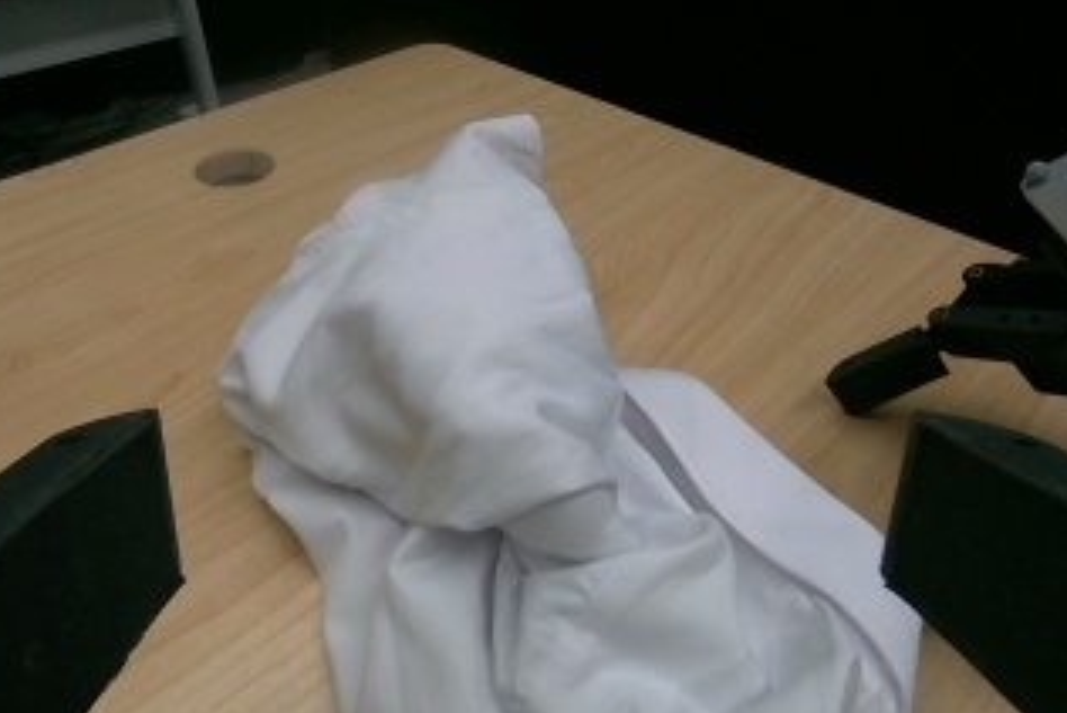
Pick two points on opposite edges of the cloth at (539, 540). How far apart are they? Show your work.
Real span ≈ 16.3 cm
Opposite edges: (338, 709), (713, 395)
Span in pixels = √((713 − 338)² + (709 − 395)²) = 489 px
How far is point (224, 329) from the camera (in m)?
0.343
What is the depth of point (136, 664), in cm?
22.4
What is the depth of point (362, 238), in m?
0.253
